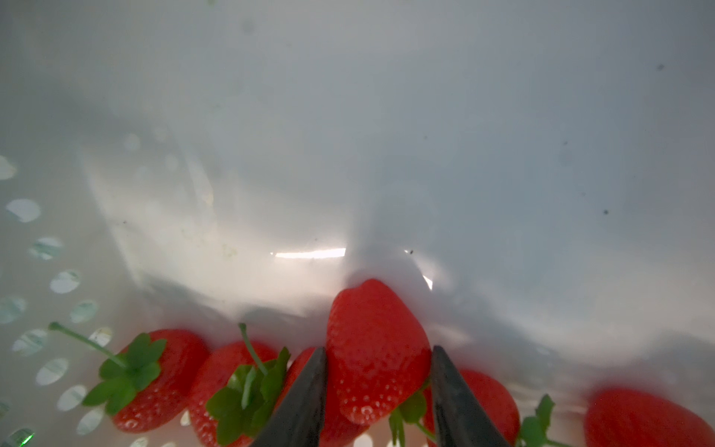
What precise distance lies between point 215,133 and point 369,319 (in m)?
0.08

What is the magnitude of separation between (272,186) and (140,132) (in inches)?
2.07

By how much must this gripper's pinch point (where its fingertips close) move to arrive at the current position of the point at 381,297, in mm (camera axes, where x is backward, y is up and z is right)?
(-1, 23, 5)

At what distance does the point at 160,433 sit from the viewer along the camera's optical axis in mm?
116

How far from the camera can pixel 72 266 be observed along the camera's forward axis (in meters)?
0.11

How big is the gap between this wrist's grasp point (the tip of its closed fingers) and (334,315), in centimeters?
2.1

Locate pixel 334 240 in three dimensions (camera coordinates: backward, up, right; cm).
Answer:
(-9.9, -0.7, -1.3)

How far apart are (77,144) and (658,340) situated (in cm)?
23.6

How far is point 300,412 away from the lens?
0.237ft

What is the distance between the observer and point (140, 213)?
107mm

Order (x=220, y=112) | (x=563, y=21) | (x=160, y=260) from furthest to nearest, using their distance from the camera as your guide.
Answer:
(x=160, y=260)
(x=220, y=112)
(x=563, y=21)

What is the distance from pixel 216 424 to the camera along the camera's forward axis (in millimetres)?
101

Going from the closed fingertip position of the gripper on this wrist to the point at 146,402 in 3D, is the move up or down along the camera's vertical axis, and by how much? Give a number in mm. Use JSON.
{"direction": "down", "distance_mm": 22}

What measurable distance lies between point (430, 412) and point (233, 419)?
0.254ft

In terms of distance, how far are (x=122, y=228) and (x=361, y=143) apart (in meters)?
0.12

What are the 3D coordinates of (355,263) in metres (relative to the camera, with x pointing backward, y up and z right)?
(-0.102, -0.017, -0.005)

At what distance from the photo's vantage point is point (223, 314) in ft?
0.40

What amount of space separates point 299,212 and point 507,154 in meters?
0.07

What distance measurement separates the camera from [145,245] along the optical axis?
113 mm

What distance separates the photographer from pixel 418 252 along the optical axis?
0.314 feet

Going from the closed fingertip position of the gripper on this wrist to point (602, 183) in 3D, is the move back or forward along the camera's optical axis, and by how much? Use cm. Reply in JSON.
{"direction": "back", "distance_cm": 1.8}

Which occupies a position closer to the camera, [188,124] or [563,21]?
[563,21]

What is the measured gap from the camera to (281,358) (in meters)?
0.11

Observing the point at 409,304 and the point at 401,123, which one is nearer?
the point at 401,123

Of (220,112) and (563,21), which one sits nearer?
(563,21)

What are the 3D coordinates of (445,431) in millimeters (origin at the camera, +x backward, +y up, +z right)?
(-62, -49, 19)

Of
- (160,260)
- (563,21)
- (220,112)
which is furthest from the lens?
(160,260)
